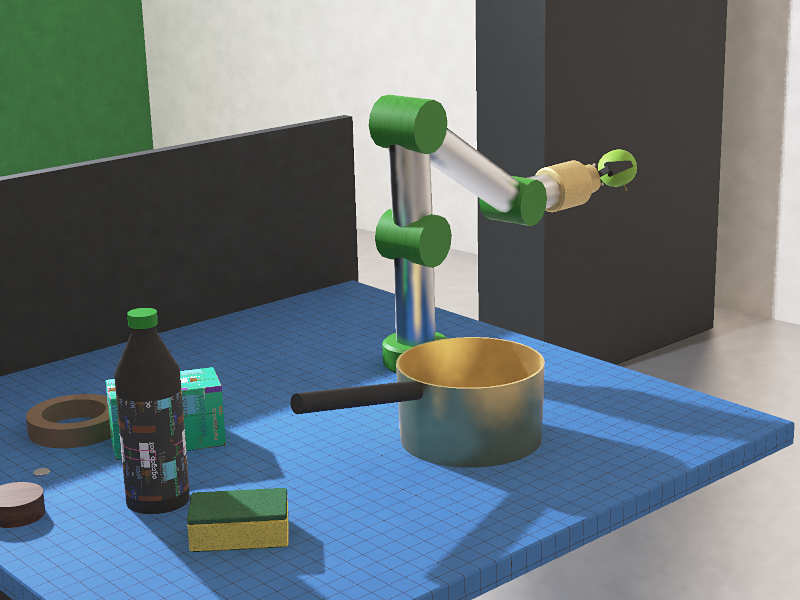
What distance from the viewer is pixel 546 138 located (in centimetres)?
333.3

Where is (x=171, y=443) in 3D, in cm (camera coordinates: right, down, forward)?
(-23.7, 14.9, 148.8)

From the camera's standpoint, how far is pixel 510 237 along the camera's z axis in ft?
11.449

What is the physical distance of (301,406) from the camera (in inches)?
57.97

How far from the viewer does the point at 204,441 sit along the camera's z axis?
1.659 metres

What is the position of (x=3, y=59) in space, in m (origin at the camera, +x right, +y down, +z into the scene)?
(-1.438, -0.872, 5.195)

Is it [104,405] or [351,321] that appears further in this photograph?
[351,321]

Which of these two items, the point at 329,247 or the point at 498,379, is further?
the point at 329,247

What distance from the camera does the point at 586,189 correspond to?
2.142 metres

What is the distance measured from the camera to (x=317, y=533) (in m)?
1.450

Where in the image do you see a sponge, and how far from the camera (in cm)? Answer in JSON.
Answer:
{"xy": [238, 520], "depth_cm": 140.9}

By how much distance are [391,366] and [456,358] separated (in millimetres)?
174

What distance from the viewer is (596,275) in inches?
140.19

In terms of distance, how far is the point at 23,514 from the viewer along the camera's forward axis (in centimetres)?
148.0

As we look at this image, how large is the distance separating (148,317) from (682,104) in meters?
2.445

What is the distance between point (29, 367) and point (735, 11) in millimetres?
2537

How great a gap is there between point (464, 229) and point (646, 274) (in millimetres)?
1127

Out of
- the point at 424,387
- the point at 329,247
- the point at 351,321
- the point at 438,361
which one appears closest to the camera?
the point at 424,387

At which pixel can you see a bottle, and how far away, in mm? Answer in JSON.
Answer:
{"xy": [151, 420], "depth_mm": 1470}
